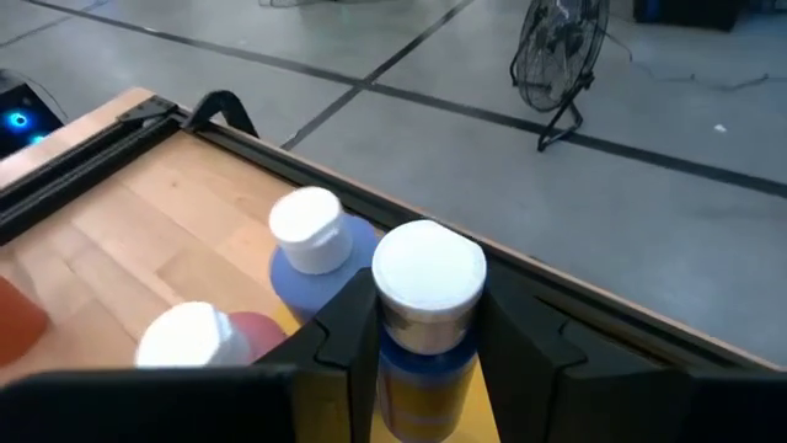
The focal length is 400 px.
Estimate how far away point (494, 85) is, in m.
1.99
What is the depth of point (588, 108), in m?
1.75
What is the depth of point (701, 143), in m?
1.51
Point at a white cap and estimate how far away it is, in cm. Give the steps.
Pixel: (192, 339)
Opposite edges: (143, 334), (242, 334)
Span in the image = 242 - 143 = 99 px
True span ≈ 3.0 cm
Depth = focal length × true span / span in the image = 400 × 3.0 / 99 = 12.1 cm
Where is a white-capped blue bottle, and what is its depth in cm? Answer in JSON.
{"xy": [326, 239], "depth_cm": 14.5}
